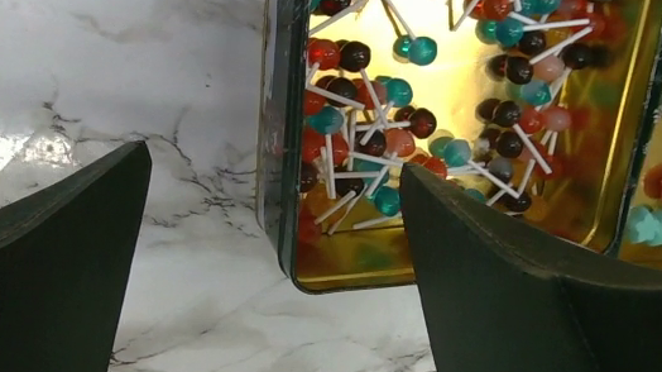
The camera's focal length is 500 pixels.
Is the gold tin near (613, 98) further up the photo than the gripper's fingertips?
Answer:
yes
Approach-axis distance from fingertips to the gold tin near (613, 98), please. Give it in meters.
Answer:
~0.079 m
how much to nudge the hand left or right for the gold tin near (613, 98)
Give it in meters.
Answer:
0.166 m to the right
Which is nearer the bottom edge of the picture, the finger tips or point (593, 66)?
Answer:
the finger tips
